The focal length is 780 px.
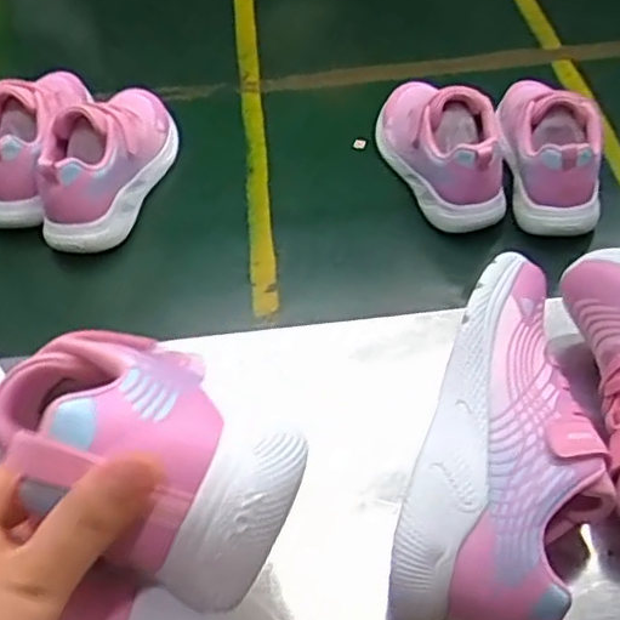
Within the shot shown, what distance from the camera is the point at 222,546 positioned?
9.91 inches

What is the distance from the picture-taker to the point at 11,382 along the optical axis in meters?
0.304

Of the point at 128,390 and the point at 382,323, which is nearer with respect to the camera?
the point at 128,390

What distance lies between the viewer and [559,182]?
0.644 metres

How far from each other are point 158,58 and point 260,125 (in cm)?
48.2

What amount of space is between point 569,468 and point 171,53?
984 mm

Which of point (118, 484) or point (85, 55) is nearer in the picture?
point (118, 484)

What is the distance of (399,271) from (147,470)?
1.457ft

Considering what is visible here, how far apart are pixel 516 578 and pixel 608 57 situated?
654mm

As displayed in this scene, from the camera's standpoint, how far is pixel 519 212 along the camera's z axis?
688 mm

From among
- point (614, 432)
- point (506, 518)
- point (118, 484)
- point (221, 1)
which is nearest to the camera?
point (118, 484)

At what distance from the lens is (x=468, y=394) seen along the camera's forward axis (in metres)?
0.440

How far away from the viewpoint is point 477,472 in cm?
41.5

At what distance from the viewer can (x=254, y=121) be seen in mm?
824

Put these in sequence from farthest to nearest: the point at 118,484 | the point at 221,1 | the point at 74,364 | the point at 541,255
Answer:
the point at 221,1 → the point at 541,255 → the point at 74,364 → the point at 118,484

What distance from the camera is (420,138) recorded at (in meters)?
0.682

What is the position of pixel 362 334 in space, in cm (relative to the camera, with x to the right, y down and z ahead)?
(4.2, 1.9, 61.9)

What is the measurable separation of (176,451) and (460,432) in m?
0.210

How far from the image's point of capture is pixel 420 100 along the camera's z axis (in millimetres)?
757

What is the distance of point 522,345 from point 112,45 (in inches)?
37.22

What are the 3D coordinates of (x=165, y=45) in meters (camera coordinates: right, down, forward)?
(-0.217, -0.399, 1.195)

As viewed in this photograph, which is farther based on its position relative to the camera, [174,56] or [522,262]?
[174,56]

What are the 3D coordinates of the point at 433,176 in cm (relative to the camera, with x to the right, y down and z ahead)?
(10.8, -11.6, 67.8)
